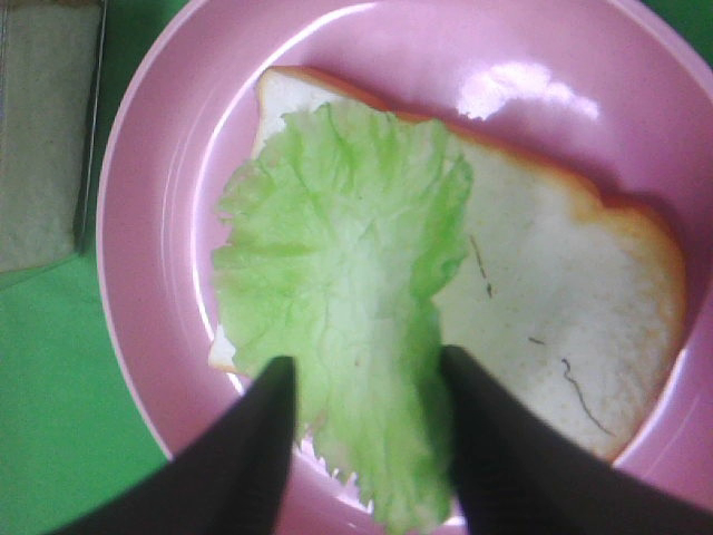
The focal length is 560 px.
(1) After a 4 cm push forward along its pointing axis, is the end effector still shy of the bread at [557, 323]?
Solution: No.
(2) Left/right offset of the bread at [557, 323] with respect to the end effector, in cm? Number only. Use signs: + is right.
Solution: 5.2
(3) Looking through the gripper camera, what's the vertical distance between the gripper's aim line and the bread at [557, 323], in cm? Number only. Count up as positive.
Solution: 0.3
